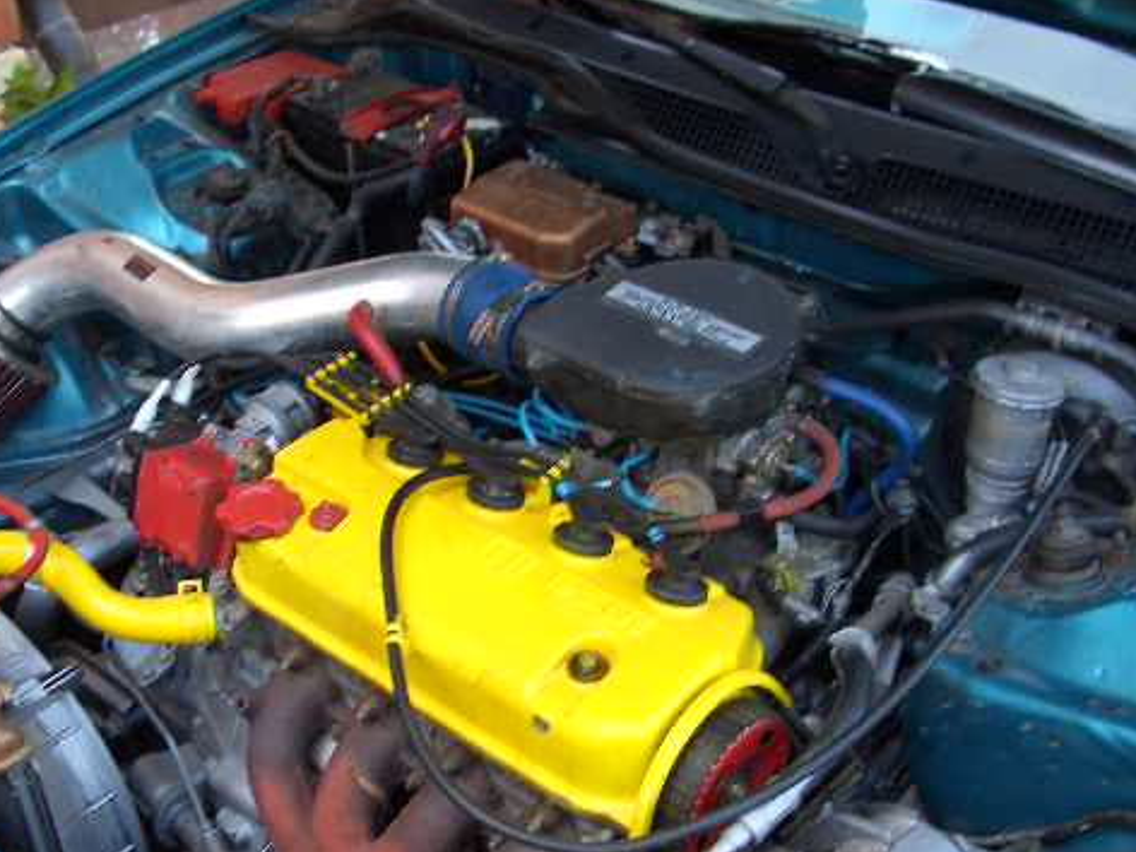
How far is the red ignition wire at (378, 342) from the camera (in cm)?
131.0
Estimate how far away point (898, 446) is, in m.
1.338
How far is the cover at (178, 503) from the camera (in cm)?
121.5
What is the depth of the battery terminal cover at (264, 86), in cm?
194.0
